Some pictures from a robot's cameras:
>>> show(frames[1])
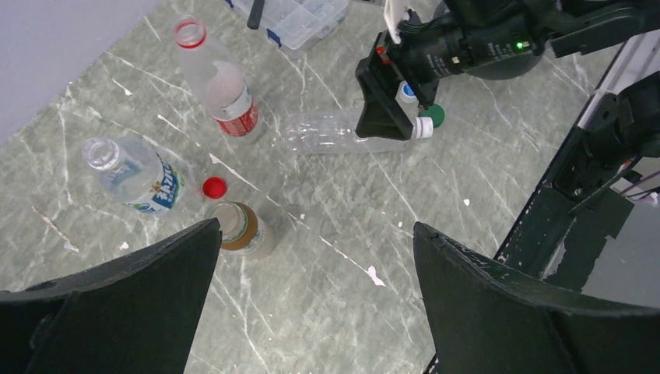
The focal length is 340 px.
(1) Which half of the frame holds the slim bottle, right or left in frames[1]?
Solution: left
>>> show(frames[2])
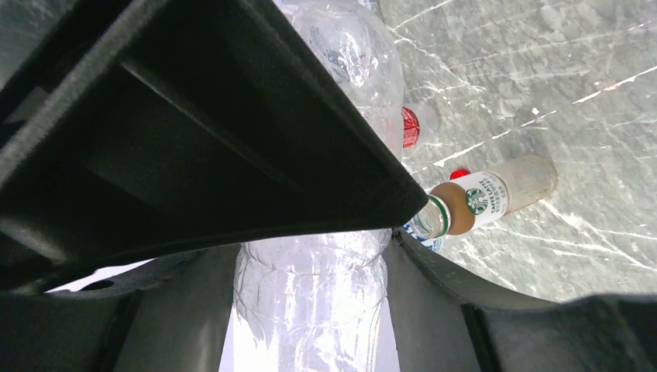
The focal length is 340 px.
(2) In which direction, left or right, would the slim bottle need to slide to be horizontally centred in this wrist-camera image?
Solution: left
